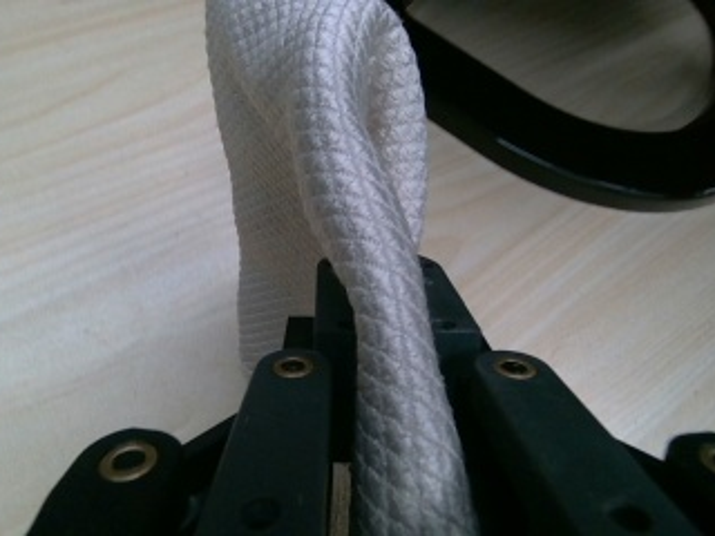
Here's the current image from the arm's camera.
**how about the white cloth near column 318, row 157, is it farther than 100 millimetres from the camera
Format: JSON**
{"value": false}

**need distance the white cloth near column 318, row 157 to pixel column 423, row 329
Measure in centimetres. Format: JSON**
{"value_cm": 3.3}

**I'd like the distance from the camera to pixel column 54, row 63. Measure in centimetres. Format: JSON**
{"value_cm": 19.9}

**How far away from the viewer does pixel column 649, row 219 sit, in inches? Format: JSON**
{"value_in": 9.4}

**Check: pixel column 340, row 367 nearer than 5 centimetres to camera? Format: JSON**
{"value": false}

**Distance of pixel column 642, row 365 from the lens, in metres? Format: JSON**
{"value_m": 0.207}

